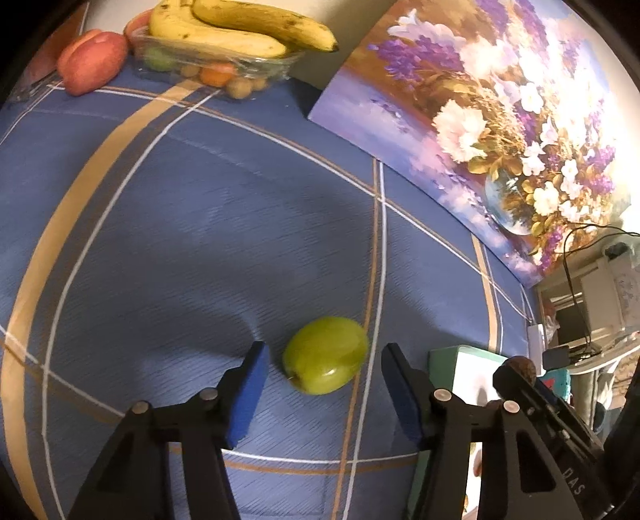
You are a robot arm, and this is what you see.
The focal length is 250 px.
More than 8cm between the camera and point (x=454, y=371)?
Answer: Yes
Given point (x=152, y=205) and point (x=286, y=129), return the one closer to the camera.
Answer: Point (x=152, y=205) sits closer.
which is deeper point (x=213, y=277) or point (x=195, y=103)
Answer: It would be point (x=195, y=103).
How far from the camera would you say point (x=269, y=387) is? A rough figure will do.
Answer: Close to 13cm.
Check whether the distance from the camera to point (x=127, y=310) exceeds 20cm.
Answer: No
